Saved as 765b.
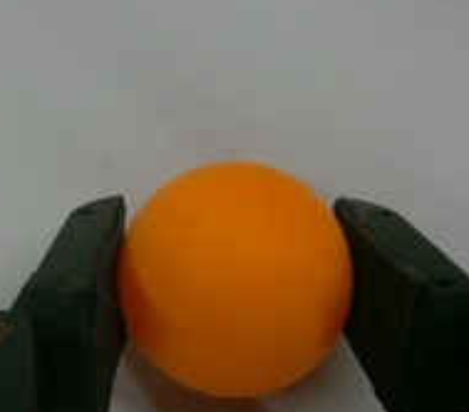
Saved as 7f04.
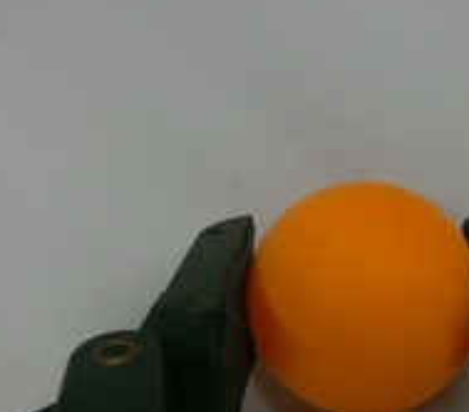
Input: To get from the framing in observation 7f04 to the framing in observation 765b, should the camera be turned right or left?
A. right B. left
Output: A.
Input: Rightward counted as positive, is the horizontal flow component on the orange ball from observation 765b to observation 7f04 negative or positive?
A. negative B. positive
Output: B.
